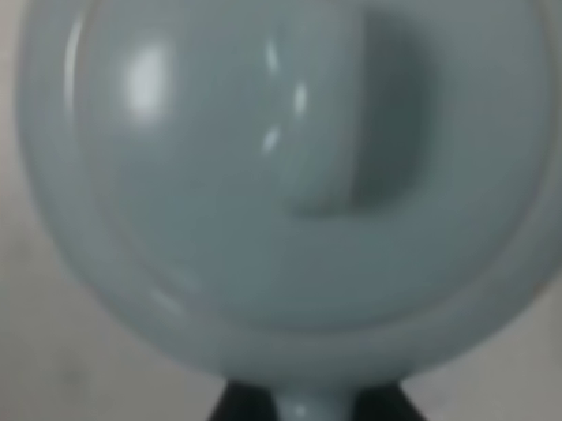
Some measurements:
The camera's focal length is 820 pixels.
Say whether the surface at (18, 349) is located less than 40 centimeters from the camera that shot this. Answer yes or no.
Yes
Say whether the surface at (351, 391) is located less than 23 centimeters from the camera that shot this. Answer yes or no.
Yes
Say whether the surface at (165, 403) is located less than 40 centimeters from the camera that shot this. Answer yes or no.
Yes
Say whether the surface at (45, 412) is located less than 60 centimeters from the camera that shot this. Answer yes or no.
Yes
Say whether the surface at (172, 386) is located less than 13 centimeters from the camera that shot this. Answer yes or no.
No
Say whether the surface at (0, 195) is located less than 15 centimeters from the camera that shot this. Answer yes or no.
No
